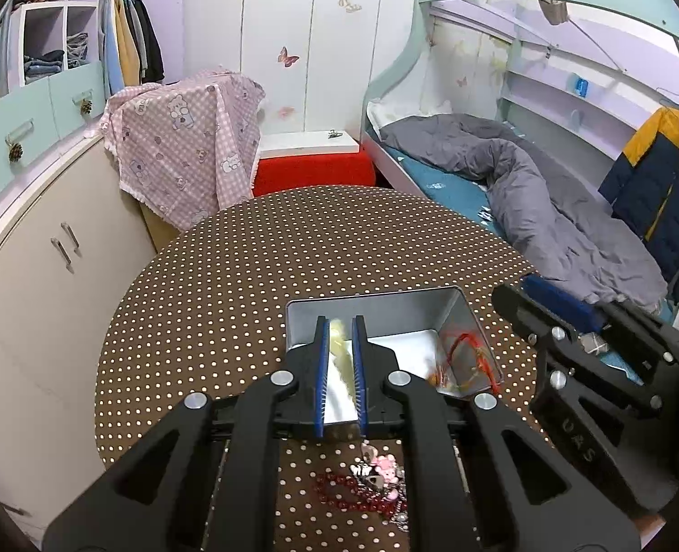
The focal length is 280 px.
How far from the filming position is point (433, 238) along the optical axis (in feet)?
1.213

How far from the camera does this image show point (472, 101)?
5.193 ft

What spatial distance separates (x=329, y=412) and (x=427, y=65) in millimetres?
1954

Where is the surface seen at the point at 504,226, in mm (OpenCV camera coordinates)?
(552, -155, 808)

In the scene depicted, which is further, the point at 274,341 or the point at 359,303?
the point at 274,341

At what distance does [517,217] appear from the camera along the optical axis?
0.738 m

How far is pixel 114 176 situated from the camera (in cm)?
73.7

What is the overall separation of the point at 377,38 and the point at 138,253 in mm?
1726

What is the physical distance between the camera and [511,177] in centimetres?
84.1

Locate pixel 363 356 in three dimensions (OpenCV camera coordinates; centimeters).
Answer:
(0.8, 2.7, 9.2)

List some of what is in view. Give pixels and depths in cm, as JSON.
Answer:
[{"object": "open metal tin", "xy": [463, 312], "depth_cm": 21.4}]

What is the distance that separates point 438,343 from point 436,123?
4.939 ft

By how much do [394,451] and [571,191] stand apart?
1333 mm

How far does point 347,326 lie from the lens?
23.2 cm

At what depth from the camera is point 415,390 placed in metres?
0.073

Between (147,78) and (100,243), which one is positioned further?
(147,78)

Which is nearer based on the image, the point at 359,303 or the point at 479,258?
the point at 359,303

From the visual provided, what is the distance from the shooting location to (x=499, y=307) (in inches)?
5.28
